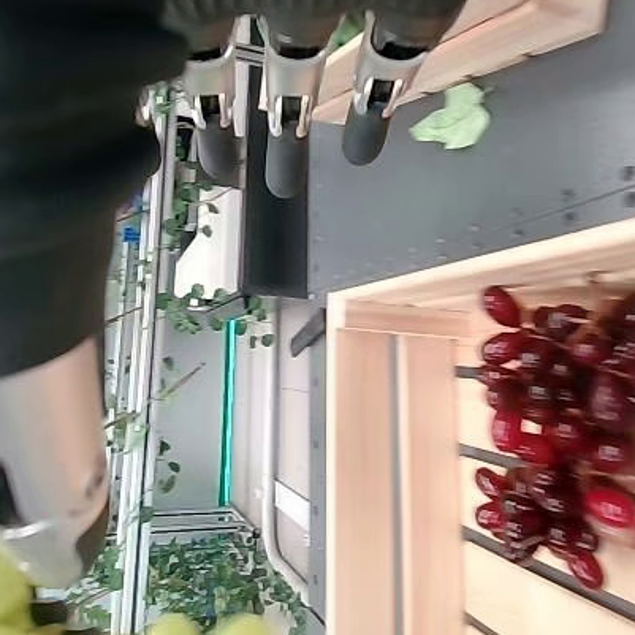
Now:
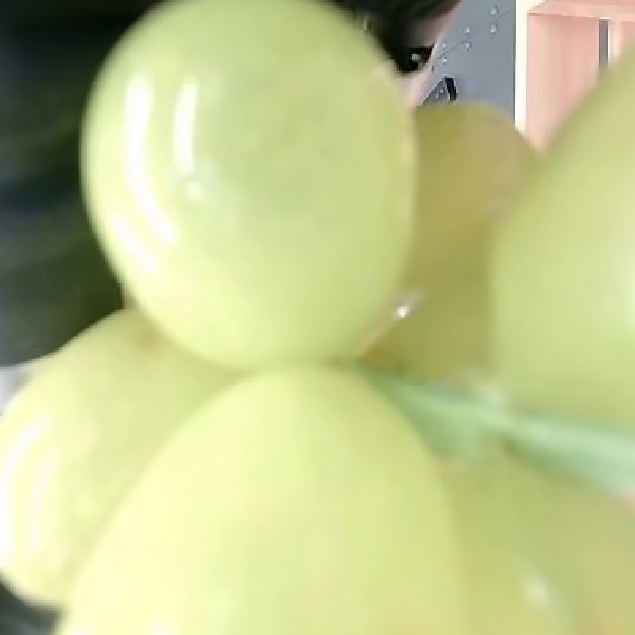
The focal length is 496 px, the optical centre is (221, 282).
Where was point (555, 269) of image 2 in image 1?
out of view
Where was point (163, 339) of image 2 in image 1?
out of view
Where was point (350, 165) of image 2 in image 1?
out of view
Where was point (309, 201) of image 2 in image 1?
out of view
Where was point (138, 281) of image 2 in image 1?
out of view
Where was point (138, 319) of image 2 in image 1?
out of view
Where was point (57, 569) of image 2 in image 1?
out of view
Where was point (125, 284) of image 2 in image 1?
out of view
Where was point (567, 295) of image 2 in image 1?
out of view
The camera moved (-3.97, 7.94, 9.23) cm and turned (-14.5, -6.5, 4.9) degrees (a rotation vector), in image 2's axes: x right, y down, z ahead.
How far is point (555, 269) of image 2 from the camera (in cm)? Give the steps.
In image 1: out of view, so can't triangulate
Estimated depth ~ 6.4 cm
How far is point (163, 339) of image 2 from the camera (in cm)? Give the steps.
In image 1: out of view, so can't triangulate
Estimated depth ~ 7.5 cm
